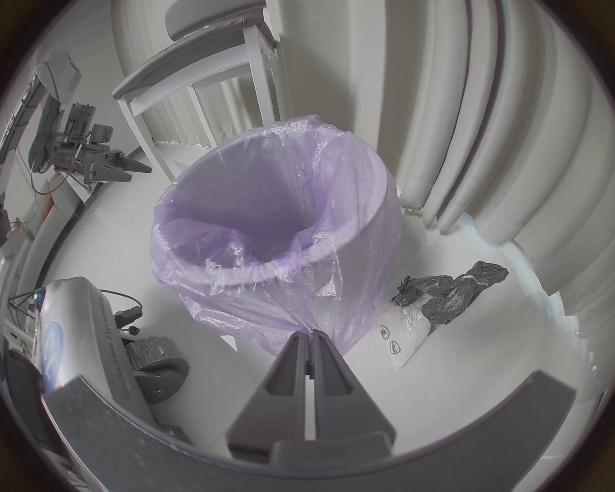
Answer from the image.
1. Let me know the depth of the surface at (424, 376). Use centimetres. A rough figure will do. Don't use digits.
Twenty centimetres.
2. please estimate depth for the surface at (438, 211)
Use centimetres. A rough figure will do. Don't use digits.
Thirty centimetres.
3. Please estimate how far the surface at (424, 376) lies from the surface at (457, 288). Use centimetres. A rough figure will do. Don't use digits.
Nineteen centimetres.
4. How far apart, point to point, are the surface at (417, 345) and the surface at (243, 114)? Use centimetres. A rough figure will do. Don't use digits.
Ninety-five centimetres.
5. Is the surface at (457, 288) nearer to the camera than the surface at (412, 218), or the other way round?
The surface at (457, 288).
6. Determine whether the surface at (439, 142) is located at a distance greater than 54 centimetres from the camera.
No.
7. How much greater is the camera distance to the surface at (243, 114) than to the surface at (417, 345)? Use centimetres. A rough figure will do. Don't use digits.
Thirty-nine centimetres.
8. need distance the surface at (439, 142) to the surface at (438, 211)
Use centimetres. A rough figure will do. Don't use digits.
Fifteen centimetres.
